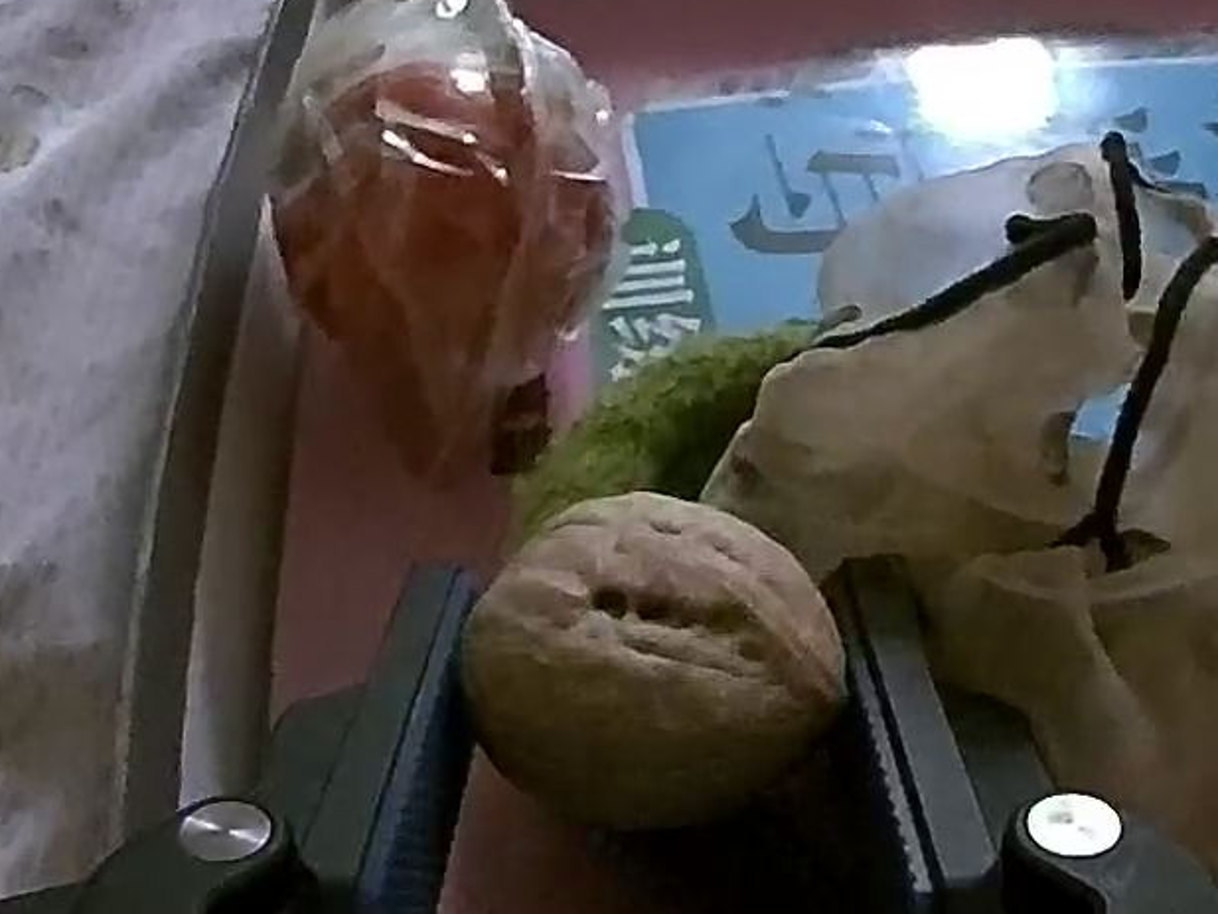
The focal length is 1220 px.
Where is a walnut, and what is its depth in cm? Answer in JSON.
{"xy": [654, 660], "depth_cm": 9.7}
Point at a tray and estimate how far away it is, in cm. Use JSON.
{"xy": [210, 433], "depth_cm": 15.2}
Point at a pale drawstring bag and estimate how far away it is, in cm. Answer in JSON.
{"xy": [1157, 492], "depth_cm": 10.2}
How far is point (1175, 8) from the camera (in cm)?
26.0
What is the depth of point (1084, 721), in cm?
9.6
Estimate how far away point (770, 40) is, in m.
0.252
